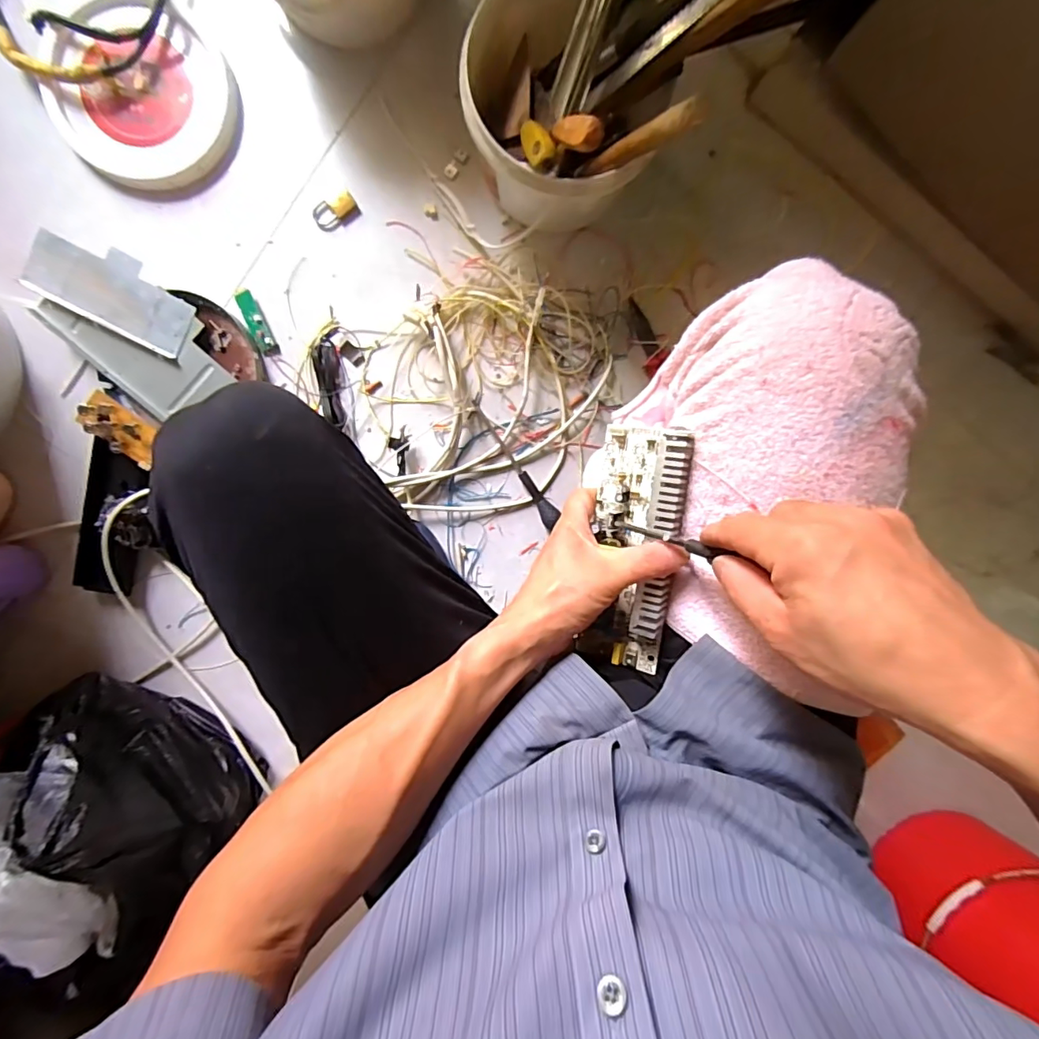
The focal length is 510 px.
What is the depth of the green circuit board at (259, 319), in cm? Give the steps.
Opposite edges: (240, 290), (271, 356)
Actual size ≈ 9.9 cm
Apparent size = √((271 - 240)² + (356 - 290)²) = 73 px
Depth = focal length · actual size / apparent size = 510 · 9.9 / 73 = 69.2 cm
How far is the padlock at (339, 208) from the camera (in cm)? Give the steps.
Opposite edges: (315, 222), (356, 202)
Actual size ≈ 6.2 cm
Apparent size = √((356 - 315)² + (222 - 202)²) = 46 px
Depth = focal length · actual size / apparent size = 510 · 6.2 / 46 = 68.7 cm
